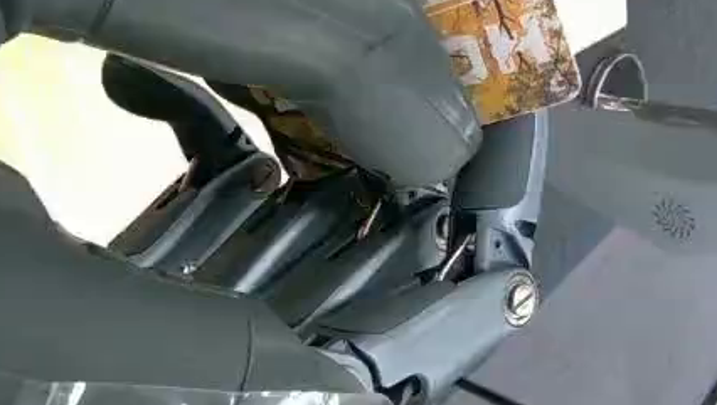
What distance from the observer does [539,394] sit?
223.0 cm

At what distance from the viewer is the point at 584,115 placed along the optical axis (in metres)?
1.614

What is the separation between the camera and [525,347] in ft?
6.988

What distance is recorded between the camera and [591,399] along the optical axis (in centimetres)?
247.8

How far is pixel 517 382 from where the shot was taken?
212.5 centimetres

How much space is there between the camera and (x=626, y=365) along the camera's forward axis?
8.640 feet

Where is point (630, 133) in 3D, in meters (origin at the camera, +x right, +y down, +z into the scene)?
(0.595, -0.149, 1.518)

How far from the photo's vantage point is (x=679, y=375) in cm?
304.5

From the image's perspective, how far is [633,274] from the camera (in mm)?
2543

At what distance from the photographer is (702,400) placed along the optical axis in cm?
330.9
